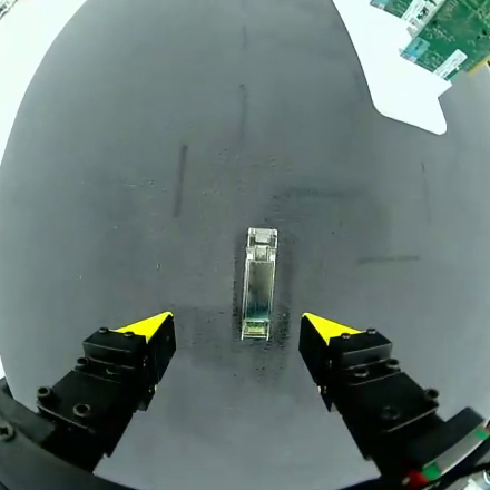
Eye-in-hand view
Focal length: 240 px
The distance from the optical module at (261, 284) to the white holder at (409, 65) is 24 cm.
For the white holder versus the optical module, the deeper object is the white holder.
